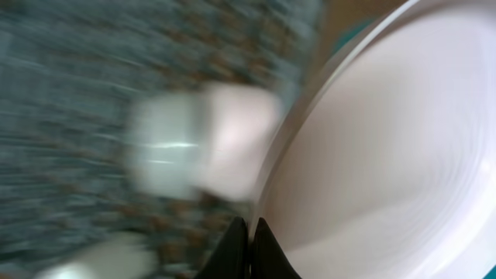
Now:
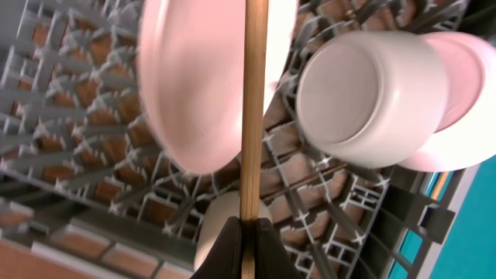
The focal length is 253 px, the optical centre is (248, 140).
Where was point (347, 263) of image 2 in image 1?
out of view
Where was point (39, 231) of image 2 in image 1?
out of view
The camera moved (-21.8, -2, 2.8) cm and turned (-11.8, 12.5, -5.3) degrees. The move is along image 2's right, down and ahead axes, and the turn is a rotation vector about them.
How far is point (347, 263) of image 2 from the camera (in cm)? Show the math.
Same point in image 1: out of view, so can't triangulate
Depth by eye: about 29.7 cm
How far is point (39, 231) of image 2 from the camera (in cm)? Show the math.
Same point in image 1: out of view, so can't triangulate
Depth by eye: about 23.7 cm
